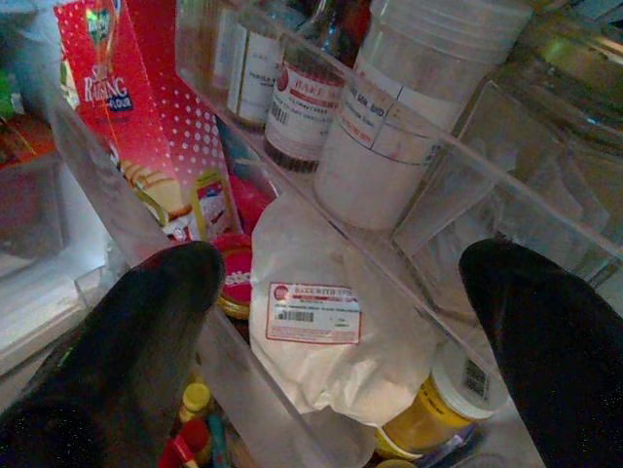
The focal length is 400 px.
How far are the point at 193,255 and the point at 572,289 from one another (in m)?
0.073

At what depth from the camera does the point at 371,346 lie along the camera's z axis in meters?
0.230

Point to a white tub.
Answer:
(388, 136)

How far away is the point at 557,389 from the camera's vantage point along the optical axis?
2.70 inches

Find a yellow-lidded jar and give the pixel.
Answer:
(428, 414)

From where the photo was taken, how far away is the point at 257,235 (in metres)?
0.253

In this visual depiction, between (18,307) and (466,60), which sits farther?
(18,307)

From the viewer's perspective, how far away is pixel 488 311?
0.088 metres

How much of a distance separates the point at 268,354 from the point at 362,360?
0.186 ft

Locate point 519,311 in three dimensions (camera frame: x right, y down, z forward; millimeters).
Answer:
(40, 16, 76)

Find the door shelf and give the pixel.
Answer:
(419, 244)

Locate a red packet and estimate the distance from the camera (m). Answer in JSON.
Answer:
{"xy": [126, 108], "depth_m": 0.320}

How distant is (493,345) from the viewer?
89 millimetres

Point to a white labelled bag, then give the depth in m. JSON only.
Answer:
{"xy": [331, 331], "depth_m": 0.231}

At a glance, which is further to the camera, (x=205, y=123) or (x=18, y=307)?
(x=18, y=307)

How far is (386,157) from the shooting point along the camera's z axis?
6.00 inches

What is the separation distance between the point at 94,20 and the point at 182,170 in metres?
0.132

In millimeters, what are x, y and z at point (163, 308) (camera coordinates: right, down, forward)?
(-26, 13, 68)

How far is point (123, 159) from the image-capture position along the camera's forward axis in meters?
0.347

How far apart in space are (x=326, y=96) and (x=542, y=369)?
5.31 inches

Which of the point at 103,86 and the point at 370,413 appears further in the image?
the point at 103,86

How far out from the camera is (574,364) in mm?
65
